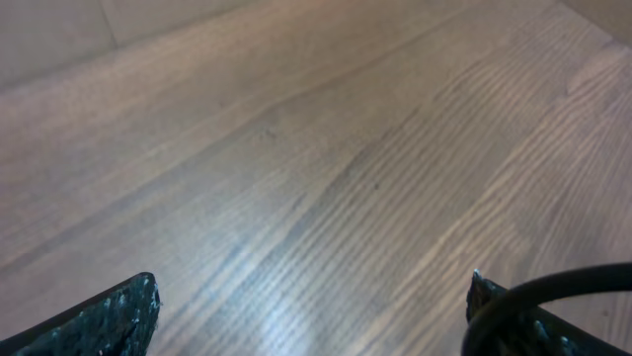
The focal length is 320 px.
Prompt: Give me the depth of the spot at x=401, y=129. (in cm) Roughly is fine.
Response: 37 centimeters

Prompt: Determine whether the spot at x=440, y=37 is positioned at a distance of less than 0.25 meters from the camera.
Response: no

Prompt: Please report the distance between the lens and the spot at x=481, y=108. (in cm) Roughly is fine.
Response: 42 centimeters

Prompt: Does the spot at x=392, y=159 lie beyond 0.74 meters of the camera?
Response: no

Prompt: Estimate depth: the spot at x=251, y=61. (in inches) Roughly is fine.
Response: 15 inches

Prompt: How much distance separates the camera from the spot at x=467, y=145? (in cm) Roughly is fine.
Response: 38 centimeters

